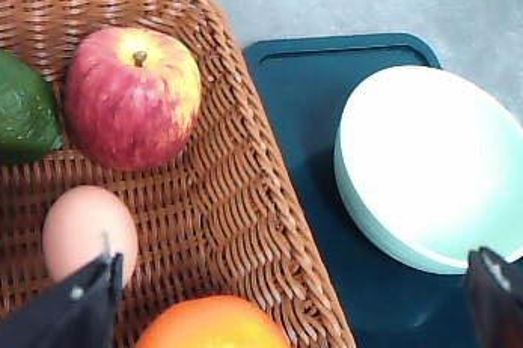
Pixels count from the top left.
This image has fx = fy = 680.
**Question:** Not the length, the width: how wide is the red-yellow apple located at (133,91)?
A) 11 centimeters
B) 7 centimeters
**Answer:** B) 7 centimeters

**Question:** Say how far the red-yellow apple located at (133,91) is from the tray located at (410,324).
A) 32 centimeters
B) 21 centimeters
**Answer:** B) 21 centimeters

